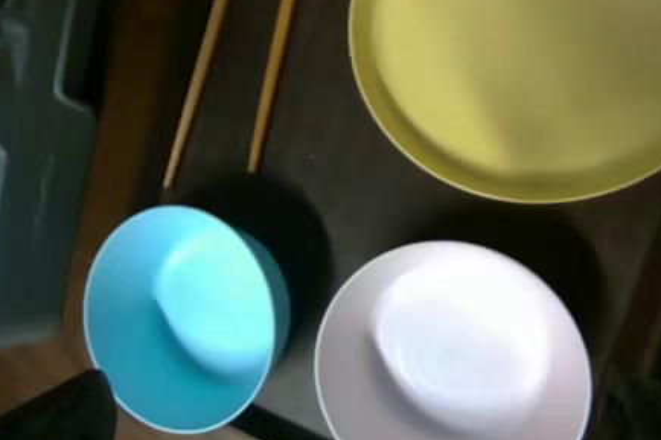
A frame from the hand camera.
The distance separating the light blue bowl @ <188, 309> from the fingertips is 23.2 cm.
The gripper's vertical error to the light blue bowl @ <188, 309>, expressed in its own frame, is 10.0 cm down.
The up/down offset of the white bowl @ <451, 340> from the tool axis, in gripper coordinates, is 8.4 cm down.
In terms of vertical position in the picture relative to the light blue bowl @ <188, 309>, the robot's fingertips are further down.
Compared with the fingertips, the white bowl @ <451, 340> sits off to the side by 5.2 cm right.
